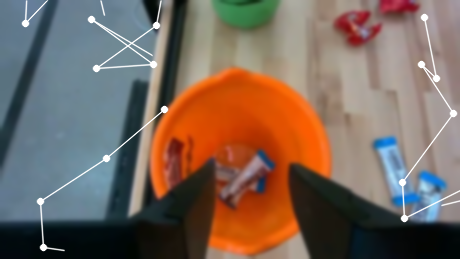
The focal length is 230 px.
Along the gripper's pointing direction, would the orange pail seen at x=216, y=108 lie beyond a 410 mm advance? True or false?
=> false
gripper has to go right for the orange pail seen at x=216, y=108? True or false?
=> false
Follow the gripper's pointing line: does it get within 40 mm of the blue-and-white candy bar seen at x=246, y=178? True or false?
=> false
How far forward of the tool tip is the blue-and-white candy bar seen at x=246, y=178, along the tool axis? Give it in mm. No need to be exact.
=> 165 mm
